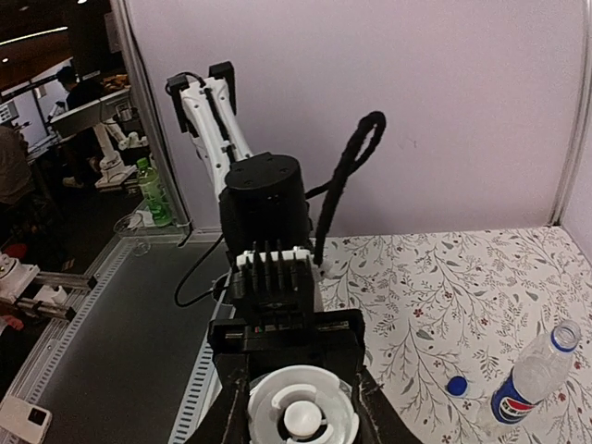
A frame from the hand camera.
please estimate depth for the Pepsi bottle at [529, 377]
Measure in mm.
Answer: 233
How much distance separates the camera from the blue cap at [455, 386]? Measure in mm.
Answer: 390
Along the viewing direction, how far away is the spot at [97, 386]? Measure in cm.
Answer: 45.4
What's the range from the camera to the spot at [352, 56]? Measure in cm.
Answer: 55.4
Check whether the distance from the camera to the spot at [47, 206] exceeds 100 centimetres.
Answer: Yes
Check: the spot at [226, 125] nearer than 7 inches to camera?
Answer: No
